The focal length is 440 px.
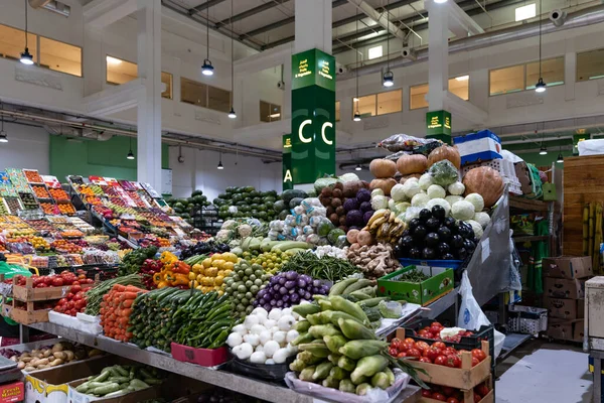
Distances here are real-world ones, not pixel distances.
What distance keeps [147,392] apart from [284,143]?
528 inches

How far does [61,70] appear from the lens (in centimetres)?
1409

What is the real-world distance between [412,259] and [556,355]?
327 centimetres

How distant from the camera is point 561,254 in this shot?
7805 millimetres

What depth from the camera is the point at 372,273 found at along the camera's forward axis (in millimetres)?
3820

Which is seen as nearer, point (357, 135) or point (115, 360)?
point (115, 360)

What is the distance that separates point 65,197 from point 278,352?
8.20m

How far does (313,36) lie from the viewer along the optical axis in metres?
8.70

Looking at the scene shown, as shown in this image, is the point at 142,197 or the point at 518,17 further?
the point at 518,17

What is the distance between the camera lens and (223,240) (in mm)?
5672

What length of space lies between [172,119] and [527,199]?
13231 mm

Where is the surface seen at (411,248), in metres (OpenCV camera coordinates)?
(1.00, 0.43, 4.02)

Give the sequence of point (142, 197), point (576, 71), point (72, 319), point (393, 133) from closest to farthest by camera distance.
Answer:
1. point (72, 319)
2. point (142, 197)
3. point (576, 71)
4. point (393, 133)

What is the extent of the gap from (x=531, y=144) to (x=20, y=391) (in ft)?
70.6

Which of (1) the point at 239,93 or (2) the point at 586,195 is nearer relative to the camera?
(2) the point at 586,195

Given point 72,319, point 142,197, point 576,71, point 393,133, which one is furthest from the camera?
point 393,133

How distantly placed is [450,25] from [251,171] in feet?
41.4

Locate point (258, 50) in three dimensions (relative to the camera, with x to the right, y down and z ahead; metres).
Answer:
(-1.94, -6.68, 19.47)

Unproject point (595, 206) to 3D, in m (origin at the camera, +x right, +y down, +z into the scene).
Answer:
(4.38, 0.07, 6.54)

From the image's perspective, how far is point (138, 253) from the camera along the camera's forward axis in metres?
4.59

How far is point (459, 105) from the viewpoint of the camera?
46.2ft

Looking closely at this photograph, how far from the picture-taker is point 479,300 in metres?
4.18

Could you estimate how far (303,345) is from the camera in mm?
2260
